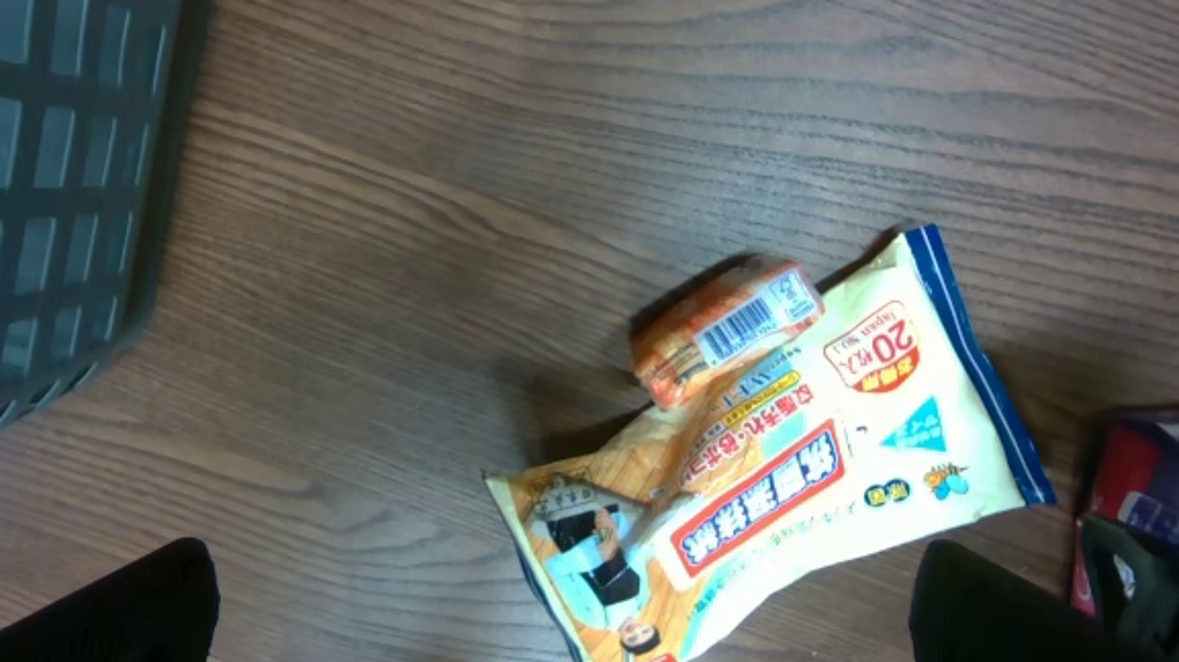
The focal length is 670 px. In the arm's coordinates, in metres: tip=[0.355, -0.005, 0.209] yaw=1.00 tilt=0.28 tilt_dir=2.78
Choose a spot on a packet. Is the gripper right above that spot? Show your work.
Packet: pixel (846, 450)
Spot straight below the gripper: (578, 332)
Offset right in the picture ≈ 0.118 m
Offset up in the picture ≈ -0.045 m
Picture right, in the arm's axes = (cos(yaw), sin(yaw)) = (cos(1.00), sin(1.00)) = (0.540, 0.841)
Picture up, in the arm's axes = (-sin(yaw), cos(yaw)) = (-0.841, 0.540)
Move = offset right × picture right + offset up × picture up = 0.118 × (0.540, 0.841) + (-0.045) × (-0.841, 0.540) = (0.102, 0.075) m
Target = tip + move = (0.355, -0.005) + (0.102, 0.075) = (0.457, 0.070) m
Length of the move = √(0.102² + 0.075²) = 0.127 m
Lined up (within 0.02 m)? 0.127 ≥ 0.02, so no
